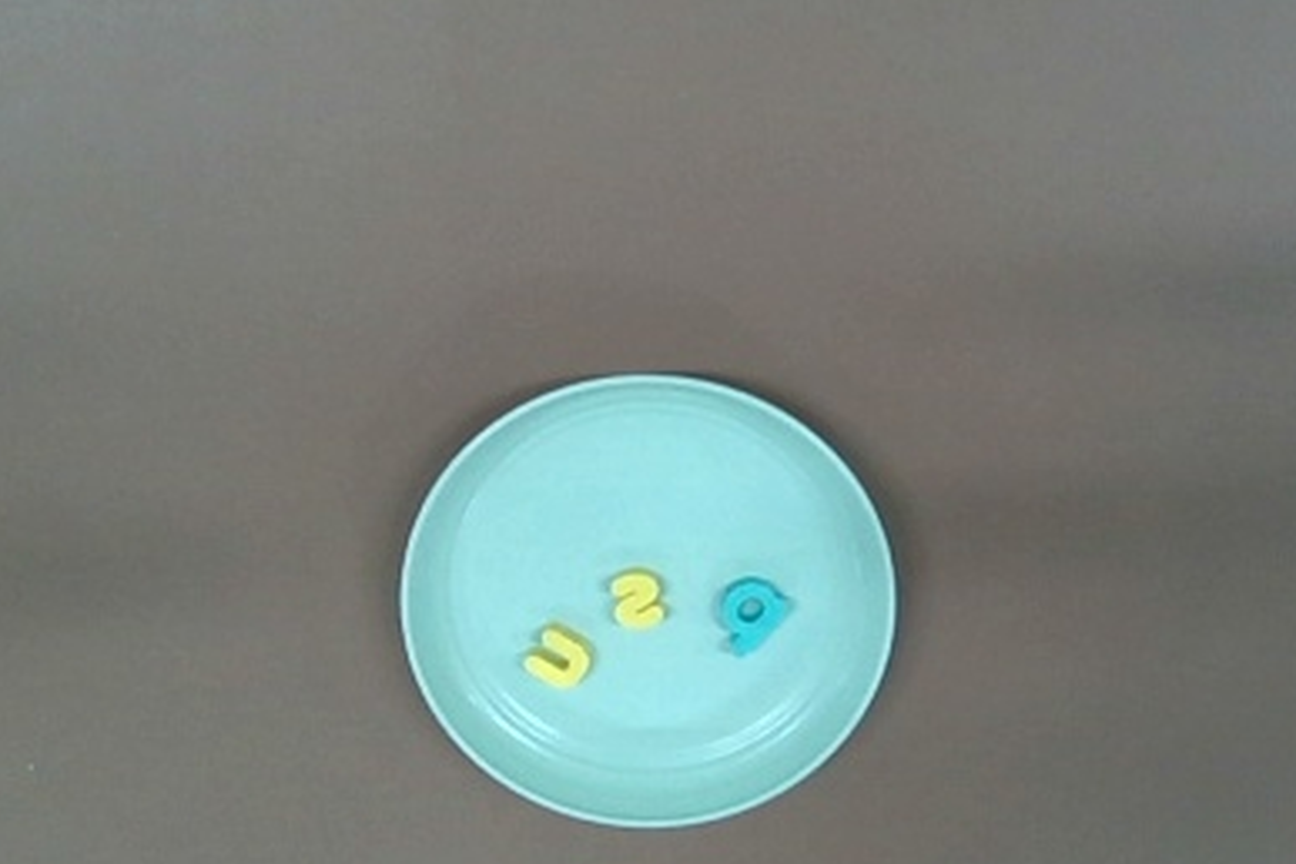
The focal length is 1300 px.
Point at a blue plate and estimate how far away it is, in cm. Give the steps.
Location: (681, 694)
Edge pixels: (403, 601), (892, 601)
Size in the image = 892 - 403 = 489 px
True size ~ 19.6 cm
Distance = focal length * true size / size in the image = 1300 * 19.6 / 489 = 52.1 cm
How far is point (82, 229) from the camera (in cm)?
49.7
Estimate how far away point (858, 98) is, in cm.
48.2
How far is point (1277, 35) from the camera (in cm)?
47.4
